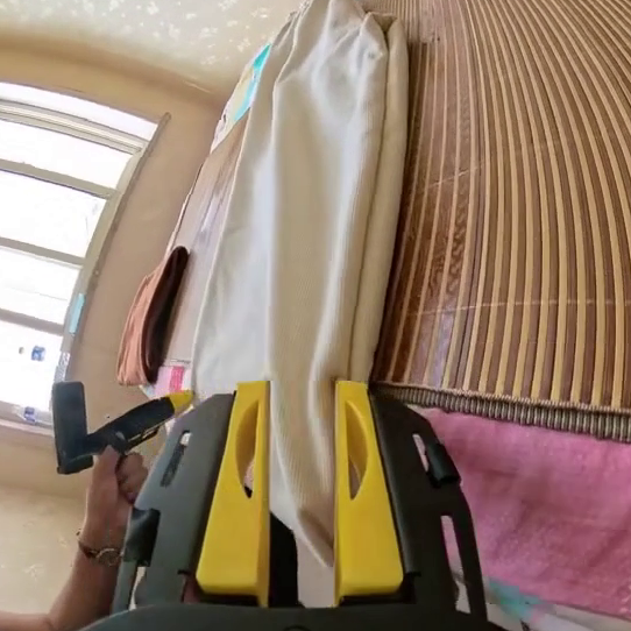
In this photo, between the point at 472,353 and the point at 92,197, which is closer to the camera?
the point at 472,353

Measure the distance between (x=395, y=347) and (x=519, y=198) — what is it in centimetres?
10.4

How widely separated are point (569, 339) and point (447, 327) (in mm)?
59

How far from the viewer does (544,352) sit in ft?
0.371

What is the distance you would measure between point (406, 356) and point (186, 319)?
51.7 centimetres

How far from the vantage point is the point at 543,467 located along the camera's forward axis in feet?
0.311

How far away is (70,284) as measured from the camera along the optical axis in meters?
1.401

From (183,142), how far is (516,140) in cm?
187.6

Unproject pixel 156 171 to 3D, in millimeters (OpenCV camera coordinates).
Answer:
(-799, -785, 1538)

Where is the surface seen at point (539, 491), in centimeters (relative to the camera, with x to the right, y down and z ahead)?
(8.6, 6.0, 9.3)

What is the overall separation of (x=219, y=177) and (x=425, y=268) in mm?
782

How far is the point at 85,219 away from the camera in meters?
1.463

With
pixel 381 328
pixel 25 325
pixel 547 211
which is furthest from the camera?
pixel 25 325

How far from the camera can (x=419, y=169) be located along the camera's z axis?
0.701 ft

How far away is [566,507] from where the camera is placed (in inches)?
3.25

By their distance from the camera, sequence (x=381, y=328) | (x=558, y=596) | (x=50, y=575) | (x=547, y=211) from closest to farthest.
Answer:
(x=558, y=596), (x=547, y=211), (x=381, y=328), (x=50, y=575)

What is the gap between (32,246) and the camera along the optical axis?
1.282 metres

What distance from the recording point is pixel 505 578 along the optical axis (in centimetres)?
9.2

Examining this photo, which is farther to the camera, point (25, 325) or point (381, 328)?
point (25, 325)

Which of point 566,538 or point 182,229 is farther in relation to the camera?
point 182,229

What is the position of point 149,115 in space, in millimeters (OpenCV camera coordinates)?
(-859, -1137, 1512)

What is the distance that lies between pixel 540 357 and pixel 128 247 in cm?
170.5

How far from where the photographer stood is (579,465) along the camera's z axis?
0.085m
